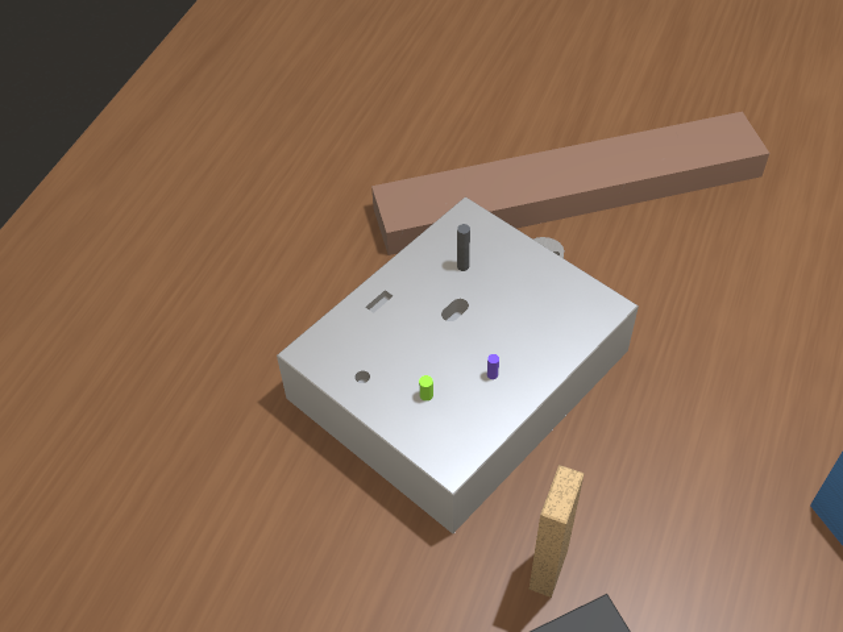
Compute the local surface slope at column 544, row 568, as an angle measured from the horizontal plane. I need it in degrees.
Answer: 90
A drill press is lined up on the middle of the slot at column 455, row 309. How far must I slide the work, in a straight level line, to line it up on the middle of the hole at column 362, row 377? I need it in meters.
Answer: 0.06
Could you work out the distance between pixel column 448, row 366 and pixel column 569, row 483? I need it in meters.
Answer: 0.10
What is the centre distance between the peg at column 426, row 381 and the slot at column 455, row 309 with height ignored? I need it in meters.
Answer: 0.05
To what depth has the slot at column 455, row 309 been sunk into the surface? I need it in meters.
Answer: 0.01
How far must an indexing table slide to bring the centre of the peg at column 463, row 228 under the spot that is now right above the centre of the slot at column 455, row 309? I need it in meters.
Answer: 0.03
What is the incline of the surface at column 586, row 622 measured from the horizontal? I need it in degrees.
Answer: 0
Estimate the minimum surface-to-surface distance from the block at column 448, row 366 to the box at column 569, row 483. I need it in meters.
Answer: 0.03
